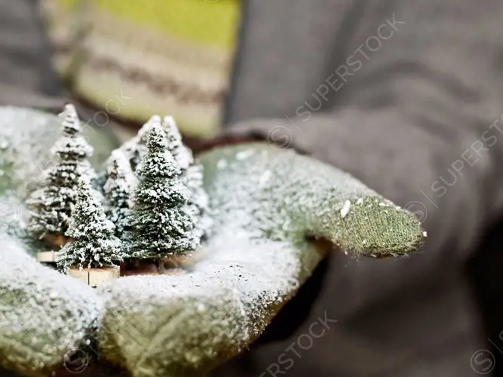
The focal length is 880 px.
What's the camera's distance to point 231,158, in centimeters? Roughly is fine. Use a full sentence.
Point 231,158 is at a depth of 54cm.
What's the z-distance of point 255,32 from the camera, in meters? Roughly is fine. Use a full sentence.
Relative to the camera, point 255,32 sits at a depth of 0.62m.
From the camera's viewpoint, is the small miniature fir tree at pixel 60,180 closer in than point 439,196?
Yes.
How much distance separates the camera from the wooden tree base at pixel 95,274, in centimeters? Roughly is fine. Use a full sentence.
From the viewpoint of this photo, the wooden tree base at pixel 95,274 is 44cm away.
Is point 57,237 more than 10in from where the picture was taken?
Yes.
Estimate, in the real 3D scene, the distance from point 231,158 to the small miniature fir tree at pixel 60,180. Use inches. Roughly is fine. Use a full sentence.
The distance separating point 231,158 and the small miniature fir tree at pixel 60,180 is roughly 5in.
